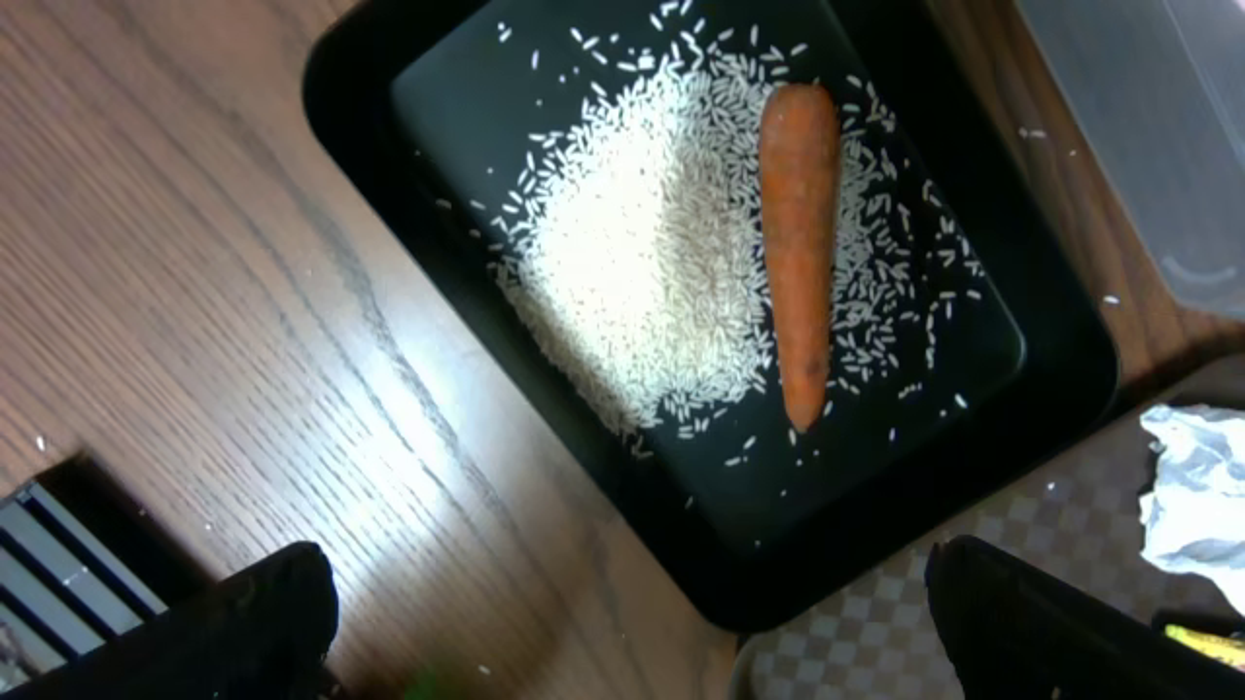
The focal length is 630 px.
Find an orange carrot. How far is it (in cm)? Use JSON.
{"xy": [798, 119], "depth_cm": 21.6}
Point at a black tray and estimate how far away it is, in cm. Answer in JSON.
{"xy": [763, 547], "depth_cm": 28.5}
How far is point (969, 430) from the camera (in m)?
0.270
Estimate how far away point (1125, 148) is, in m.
0.249
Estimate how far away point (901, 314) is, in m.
0.262
